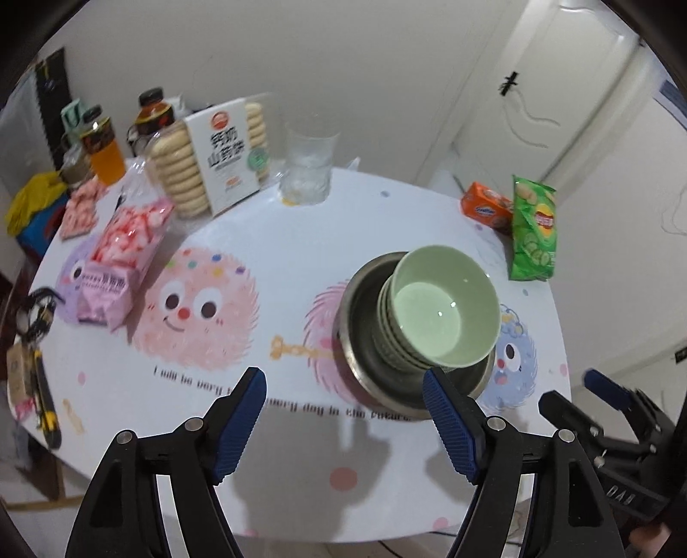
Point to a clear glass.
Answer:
(307,165)

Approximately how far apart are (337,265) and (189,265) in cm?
19.0

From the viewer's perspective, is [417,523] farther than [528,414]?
No

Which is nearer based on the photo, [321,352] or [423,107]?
[321,352]

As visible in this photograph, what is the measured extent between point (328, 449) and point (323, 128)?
1.287ft

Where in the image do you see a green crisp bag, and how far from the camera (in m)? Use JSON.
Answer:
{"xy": [533, 228], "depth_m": 0.348}

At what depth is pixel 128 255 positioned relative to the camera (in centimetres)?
20.7

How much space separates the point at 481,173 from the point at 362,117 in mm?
1120

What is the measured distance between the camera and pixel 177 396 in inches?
8.75

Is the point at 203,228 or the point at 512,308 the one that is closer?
the point at 203,228

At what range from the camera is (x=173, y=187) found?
259 millimetres

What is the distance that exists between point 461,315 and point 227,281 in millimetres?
268

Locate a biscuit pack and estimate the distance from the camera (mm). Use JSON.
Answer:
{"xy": [215, 159], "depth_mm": 266}

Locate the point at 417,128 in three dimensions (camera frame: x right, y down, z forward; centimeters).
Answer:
(27.5, -65.5, 81.5)

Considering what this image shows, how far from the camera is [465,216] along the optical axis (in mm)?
441

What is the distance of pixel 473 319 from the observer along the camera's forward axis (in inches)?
9.81

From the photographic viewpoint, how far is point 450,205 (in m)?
0.44

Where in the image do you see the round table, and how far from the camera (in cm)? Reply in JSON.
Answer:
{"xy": [301, 472], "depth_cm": 21.9}

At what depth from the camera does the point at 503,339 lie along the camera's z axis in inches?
13.30

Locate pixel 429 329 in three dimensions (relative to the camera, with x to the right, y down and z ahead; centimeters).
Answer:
(8.4, 2.8, 25.5)

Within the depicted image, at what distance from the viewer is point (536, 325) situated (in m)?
0.37
